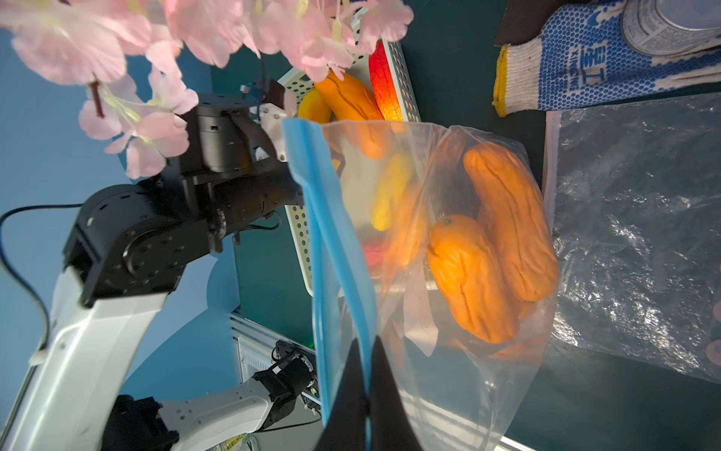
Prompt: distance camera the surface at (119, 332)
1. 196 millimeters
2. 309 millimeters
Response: 1.

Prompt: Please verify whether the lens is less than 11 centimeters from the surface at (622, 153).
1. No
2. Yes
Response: 1.

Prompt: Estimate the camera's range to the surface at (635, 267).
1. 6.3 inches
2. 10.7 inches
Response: 2.

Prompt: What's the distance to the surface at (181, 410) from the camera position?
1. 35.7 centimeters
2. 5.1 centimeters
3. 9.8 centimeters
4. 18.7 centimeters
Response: 1.

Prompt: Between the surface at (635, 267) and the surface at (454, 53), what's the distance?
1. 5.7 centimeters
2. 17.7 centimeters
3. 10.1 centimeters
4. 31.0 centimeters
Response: 4.

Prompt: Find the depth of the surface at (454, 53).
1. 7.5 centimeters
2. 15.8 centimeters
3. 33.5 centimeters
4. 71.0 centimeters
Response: 3.

